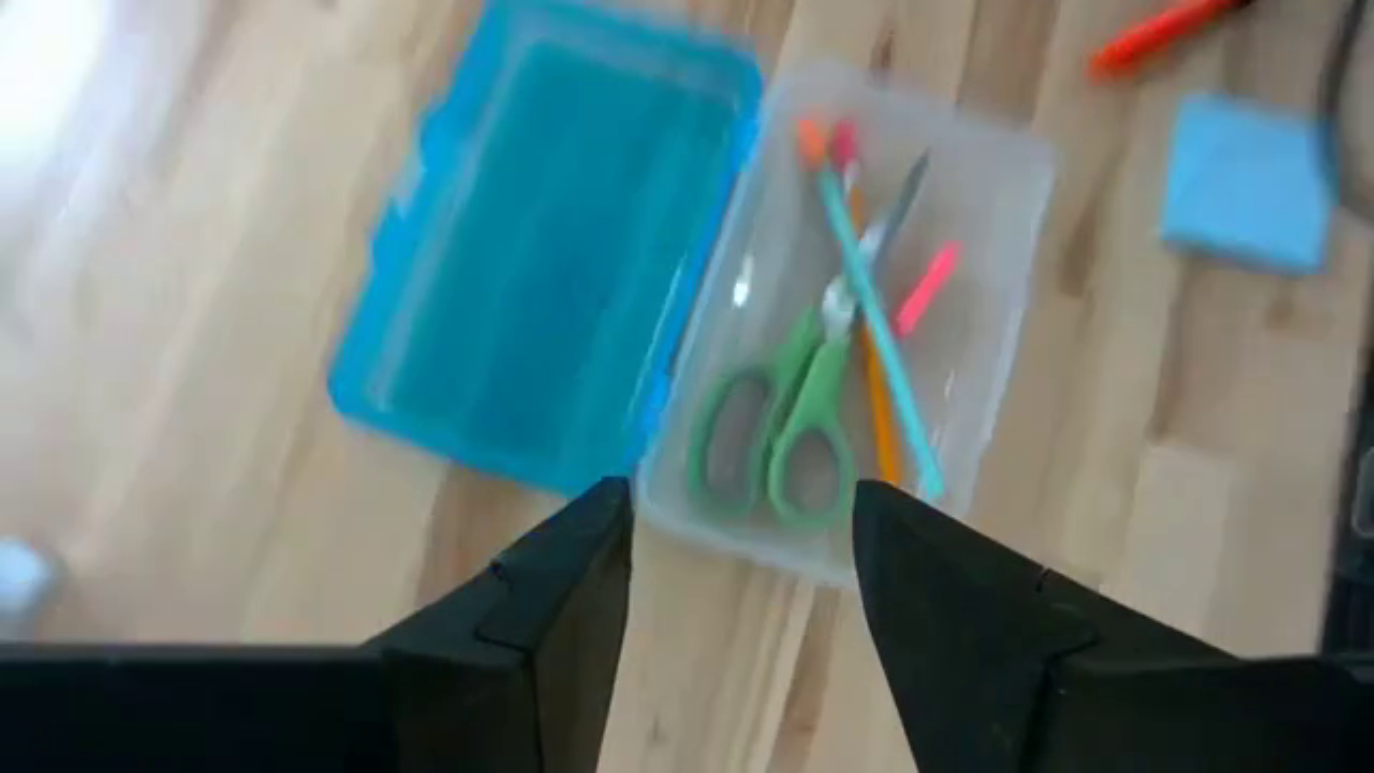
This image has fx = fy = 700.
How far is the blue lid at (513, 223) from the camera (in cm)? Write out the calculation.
Real size ≈ 14.8 cm
Endpoints: (405, 187), (696, 285)
Size in pixels = √((696 − 405)² + (285 − 187)²) = 307 px
Depth = focal length × real size / size in pixels = 700 × 14.8 / 307 = 33.7 cm
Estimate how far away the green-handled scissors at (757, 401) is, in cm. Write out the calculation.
Real size ≈ 6.1 cm
Endpoints: (705, 401), (840, 401)
Size in pixels = 840 − 705 = 135 px
Depth = focal length × real size / size in pixels = 700 × 6.1 / 135 = 31.6 cm
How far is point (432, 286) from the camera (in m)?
0.33
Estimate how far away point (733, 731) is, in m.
0.30
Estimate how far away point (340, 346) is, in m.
0.32
